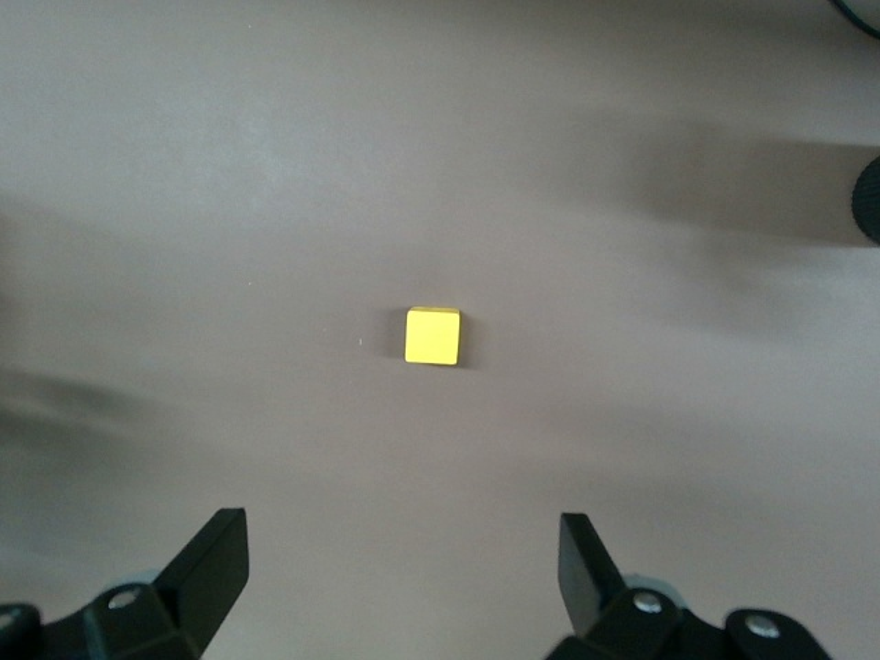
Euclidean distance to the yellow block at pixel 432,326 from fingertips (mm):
344
